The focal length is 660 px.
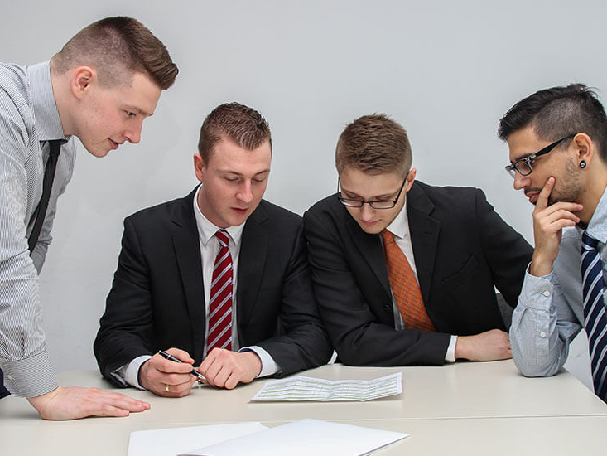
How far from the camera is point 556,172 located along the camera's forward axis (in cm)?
178

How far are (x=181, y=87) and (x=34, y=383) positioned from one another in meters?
1.84

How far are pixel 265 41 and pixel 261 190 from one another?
43.2 inches

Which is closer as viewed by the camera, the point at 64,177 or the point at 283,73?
the point at 64,177

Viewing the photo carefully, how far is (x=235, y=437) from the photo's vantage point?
132 centimetres

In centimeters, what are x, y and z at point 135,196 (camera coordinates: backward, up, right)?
(-304, 14, -78)

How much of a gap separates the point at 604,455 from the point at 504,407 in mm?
330

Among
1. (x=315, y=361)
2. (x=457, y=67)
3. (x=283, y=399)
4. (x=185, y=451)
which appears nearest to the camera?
(x=185, y=451)

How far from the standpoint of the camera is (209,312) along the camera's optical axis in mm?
2250

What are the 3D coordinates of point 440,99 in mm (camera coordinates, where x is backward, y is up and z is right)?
(-2958, 583, 622)

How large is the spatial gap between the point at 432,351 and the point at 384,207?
1.52 feet

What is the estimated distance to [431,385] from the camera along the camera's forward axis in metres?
1.72

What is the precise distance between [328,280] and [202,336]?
47cm

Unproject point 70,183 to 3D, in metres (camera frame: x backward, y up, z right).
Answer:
(-3.04, 0.20, -1.08)

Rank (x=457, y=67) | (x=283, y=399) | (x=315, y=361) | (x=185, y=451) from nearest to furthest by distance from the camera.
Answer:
(x=185, y=451) → (x=283, y=399) → (x=315, y=361) → (x=457, y=67)

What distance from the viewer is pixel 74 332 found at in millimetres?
3087

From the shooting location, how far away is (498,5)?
9.56 feet

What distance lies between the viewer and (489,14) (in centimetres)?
292

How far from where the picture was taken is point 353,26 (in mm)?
2947

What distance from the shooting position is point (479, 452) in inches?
47.6

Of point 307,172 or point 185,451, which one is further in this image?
point 307,172

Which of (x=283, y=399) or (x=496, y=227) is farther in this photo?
(x=496, y=227)

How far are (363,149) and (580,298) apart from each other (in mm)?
768
